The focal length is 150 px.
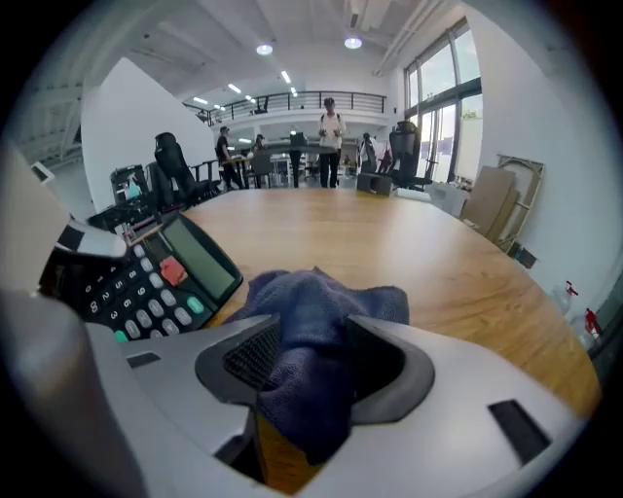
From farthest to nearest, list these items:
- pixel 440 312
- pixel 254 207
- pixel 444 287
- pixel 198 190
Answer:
1. pixel 198 190
2. pixel 254 207
3. pixel 444 287
4. pixel 440 312

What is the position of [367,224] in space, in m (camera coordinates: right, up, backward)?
(0.125, 0.046, -0.313)

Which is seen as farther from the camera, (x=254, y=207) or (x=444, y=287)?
(x=254, y=207)

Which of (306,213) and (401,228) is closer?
(401,228)

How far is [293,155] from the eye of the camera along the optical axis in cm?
126.4

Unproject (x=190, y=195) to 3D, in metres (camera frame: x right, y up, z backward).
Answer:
(-1.456, 0.591, -1.420)

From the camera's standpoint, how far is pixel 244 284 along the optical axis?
161 millimetres

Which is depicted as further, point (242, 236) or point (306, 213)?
point (306, 213)

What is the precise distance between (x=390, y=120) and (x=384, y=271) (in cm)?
671.6

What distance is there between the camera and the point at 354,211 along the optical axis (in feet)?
1.275

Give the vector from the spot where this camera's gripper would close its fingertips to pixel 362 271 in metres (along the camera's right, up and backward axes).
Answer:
(0.073, 0.019, -0.074)

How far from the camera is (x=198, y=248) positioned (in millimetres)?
129

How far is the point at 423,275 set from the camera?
0.167 meters

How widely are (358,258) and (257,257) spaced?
14.8 centimetres

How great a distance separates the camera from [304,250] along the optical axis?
225mm

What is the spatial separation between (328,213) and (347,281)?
242mm

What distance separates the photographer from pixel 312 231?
281mm

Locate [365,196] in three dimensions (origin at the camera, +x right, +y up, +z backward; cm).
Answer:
(22.0, 19.5, -55.8)

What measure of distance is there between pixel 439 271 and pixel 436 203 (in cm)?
280.8

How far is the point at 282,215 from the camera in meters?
0.364

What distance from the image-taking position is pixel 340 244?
238 mm

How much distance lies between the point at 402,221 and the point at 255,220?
368mm

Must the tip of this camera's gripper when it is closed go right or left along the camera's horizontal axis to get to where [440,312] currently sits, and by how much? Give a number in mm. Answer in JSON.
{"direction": "right", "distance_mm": 144}

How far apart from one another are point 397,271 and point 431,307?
63 mm

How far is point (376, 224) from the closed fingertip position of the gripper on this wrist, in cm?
27.9

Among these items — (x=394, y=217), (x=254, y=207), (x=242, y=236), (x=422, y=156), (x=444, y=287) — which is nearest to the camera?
(x=444, y=287)
